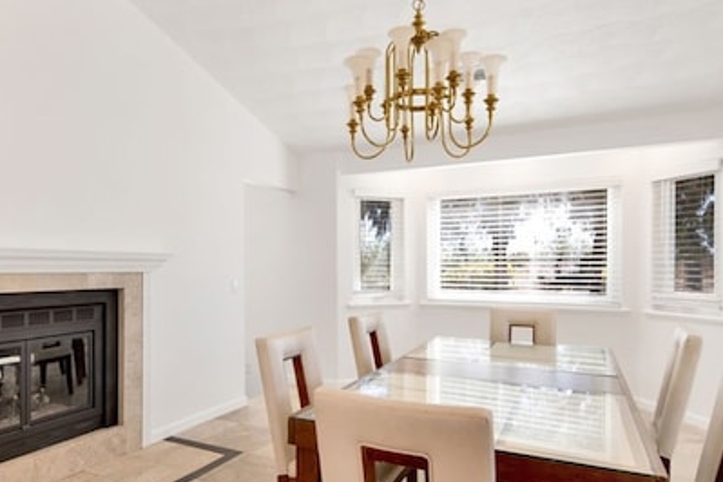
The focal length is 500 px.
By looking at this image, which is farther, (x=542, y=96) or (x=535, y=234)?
(x=535, y=234)

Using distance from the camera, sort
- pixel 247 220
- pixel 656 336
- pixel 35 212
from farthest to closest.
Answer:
1. pixel 247 220
2. pixel 656 336
3. pixel 35 212

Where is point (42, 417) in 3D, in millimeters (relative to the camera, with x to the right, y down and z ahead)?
(-1950, 1079, 2871)

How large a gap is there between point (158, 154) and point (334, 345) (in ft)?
8.31

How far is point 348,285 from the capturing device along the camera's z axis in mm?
5133

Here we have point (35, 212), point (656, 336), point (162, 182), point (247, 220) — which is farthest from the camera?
point (247, 220)

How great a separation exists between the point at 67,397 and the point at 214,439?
41.3 inches

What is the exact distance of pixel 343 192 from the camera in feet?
17.0

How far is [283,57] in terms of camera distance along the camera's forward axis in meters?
3.74

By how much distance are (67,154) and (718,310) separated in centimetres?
473

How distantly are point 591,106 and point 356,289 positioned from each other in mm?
2645

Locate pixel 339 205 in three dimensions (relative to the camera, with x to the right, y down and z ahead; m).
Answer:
(-0.24, -0.35, 5.11)

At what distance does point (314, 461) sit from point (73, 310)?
87.3 inches

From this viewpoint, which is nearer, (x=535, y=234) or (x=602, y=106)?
(x=602, y=106)

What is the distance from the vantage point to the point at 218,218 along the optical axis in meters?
4.17

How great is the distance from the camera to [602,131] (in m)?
4.20

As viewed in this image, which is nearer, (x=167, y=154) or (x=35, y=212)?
(x=35, y=212)

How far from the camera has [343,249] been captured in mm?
5092

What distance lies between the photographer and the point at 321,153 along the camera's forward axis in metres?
5.19

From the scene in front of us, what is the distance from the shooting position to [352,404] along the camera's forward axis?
1208mm

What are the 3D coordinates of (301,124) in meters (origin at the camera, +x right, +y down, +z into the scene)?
(-0.57, -1.06, 4.66)

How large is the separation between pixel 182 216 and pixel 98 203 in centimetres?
71

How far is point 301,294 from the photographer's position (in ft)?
17.0
